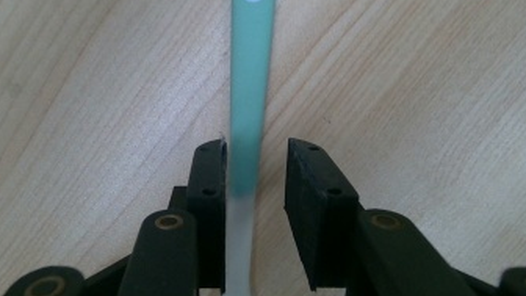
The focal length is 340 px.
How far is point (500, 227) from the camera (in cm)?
11.8
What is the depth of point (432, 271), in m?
0.06
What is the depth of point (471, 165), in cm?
11.7
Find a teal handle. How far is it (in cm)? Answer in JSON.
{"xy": [244, 91], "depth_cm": 11.8}
